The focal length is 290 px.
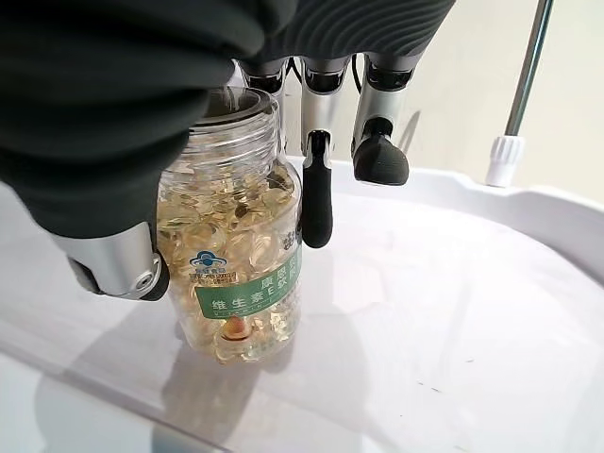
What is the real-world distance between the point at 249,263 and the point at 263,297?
0.017 m

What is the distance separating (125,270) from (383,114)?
0.100m

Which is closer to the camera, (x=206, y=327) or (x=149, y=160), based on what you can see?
(x=149, y=160)

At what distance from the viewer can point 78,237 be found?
0.052m

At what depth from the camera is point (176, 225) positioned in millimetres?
80

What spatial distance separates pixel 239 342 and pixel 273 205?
0.055 metres

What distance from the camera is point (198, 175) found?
0.078m

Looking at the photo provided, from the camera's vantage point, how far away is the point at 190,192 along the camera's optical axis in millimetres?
80

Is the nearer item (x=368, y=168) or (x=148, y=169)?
(x=148, y=169)

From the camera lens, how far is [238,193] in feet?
0.272

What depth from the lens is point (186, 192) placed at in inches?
3.13

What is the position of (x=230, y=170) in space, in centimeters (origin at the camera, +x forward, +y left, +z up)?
(8.0, 1.9, 1.6)

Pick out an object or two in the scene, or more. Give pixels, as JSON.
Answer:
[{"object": "clear medicine bottle", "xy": [242, 274]}]

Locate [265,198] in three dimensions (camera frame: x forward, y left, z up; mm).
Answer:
(86, 9, 8)

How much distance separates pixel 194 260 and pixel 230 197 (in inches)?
0.83

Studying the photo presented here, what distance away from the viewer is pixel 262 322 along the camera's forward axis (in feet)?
0.344

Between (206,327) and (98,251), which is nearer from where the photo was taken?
(98,251)

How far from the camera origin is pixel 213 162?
0.077 metres
